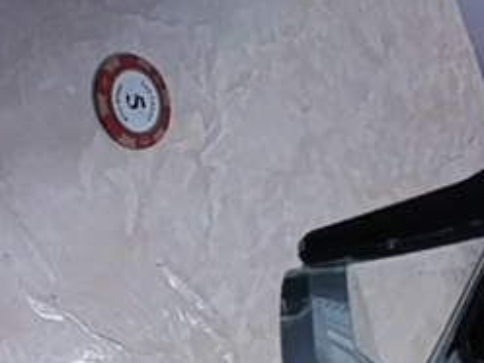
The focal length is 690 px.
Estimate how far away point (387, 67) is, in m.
0.485
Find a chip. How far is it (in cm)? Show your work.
Position in the image: (129, 90)
Endpoints: (132, 55), (132, 149)
Span in the image = 149 - 55 = 94 px
Real span ≈ 3.9 cm
Depth = focal length * real span / span in the image = 690 * 3.9 / 94 = 28.6 cm
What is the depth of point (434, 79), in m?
0.552
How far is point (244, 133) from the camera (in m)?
0.337
